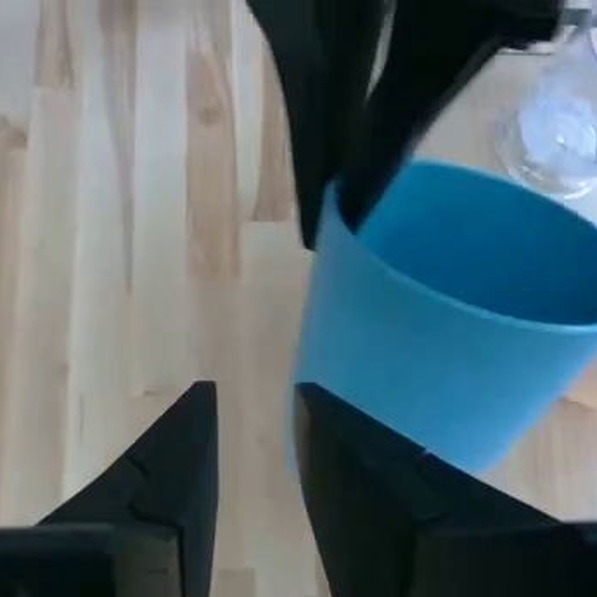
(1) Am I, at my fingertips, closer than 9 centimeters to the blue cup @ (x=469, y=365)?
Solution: Yes
